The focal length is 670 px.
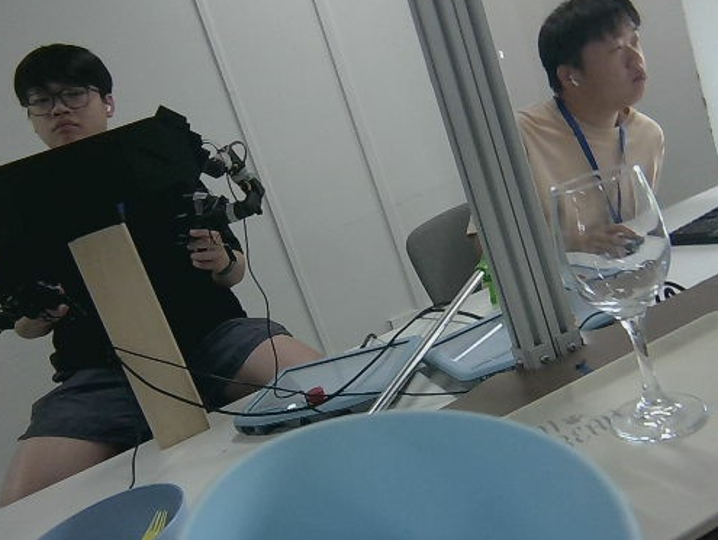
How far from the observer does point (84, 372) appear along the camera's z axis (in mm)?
1480

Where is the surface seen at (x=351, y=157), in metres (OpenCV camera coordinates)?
(-0.028, -0.436, 2.631)

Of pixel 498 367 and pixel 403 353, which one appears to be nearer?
pixel 498 367

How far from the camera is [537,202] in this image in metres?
0.67

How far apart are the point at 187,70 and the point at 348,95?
60.2 cm

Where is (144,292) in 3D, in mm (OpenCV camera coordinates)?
(-371, 39, 1165)

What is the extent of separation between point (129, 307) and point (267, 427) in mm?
327

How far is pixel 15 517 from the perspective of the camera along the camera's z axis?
1.12 m

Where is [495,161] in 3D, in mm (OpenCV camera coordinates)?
(131, -104, 652)

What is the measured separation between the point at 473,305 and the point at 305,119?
1.46m

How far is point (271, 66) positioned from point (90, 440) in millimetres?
1625

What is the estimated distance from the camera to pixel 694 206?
4.858 feet

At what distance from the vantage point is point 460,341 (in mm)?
1083

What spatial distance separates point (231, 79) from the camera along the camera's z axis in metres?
2.47

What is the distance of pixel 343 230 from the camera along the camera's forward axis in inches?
103.85

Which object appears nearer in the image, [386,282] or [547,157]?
[547,157]

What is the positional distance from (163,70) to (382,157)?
2.846 feet

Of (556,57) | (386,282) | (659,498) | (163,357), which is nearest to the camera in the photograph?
(659,498)

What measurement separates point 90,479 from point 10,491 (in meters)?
0.20

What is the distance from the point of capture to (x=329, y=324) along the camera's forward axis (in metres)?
2.64

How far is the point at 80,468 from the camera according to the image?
1290mm

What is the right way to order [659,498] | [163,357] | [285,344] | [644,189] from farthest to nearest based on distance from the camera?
[285,344] > [163,357] > [644,189] > [659,498]

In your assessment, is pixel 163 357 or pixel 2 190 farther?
pixel 163 357
